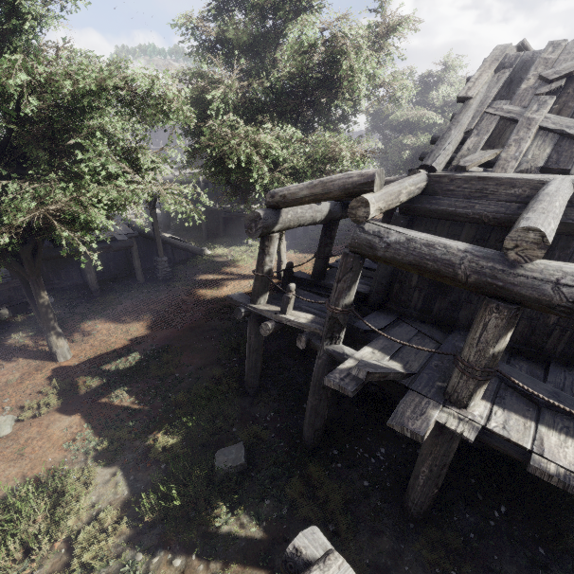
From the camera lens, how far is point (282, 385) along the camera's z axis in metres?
8.58

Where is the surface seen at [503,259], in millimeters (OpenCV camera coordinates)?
(2651, -340, 3692)

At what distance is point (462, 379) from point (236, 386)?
6.17 metres

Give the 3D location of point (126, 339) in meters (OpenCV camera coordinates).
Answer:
(-6.10, 2.01, 11.57)

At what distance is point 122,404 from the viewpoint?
8.46 m

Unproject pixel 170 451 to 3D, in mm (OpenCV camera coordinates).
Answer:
(-2630, 3704, 6829)

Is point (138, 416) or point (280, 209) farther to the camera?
point (138, 416)

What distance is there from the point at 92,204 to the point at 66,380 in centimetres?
598

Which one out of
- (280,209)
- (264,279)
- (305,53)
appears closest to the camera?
(280,209)

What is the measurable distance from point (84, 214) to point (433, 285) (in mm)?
7277

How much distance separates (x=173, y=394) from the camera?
873cm

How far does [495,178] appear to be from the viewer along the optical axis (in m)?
5.29

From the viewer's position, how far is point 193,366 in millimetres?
9926

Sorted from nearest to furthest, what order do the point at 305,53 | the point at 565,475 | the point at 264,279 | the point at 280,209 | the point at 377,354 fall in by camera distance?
1. the point at 565,475
2. the point at 377,354
3. the point at 280,209
4. the point at 264,279
5. the point at 305,53

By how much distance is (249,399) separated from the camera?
8.44 meters

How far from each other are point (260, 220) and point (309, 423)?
14.6 feet

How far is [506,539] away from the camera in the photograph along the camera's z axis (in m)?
4.96

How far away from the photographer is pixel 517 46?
8.01 metres

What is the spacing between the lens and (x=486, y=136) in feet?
21.3

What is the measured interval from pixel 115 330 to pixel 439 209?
12200mm

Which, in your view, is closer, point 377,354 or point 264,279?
point 377,354

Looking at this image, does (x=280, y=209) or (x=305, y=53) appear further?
(x=305, y=53)

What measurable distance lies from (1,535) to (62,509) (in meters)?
0.85
